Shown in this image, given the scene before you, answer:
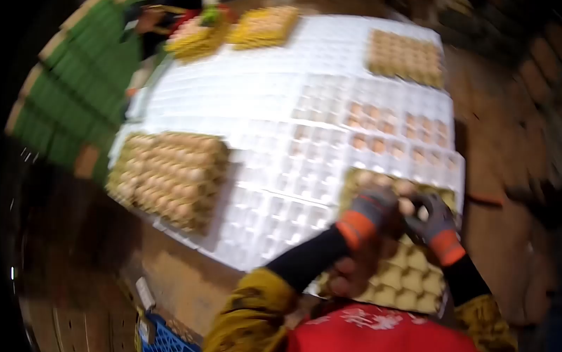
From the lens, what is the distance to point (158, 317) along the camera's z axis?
1.591 m

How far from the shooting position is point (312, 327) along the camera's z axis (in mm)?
241

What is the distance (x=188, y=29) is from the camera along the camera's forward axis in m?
1.013

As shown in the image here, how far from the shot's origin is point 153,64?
125.1 centimetres

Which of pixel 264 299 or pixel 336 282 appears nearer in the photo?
pixel 264 299

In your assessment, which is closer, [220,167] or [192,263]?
[220,167]

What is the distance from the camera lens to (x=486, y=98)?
1334 millimetres

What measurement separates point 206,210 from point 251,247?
0.172 m

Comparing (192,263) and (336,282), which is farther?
(192,263)

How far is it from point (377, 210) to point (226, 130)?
603 mm

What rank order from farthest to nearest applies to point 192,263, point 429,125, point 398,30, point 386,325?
1. point 192,263
2. point 398,30
3. point 429,125
4. point 386,325

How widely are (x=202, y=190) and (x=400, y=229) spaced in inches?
20.11

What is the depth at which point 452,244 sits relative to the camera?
286 mm

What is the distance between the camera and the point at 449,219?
0.997ft

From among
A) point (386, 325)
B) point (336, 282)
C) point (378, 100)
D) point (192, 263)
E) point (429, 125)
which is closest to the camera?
point (386, 325)

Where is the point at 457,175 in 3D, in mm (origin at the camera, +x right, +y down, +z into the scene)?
(520, -7, 485)

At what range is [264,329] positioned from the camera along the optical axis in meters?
0.227

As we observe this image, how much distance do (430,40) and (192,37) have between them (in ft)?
4.025

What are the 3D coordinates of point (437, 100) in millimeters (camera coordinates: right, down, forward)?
(535, -281, 582)

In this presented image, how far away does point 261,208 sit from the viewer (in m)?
0.631

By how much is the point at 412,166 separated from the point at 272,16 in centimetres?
98.2

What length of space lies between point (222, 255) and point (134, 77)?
131.6cm

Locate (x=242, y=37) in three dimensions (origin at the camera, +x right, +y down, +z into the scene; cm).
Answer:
(-22.9, -70.5, 93.6)
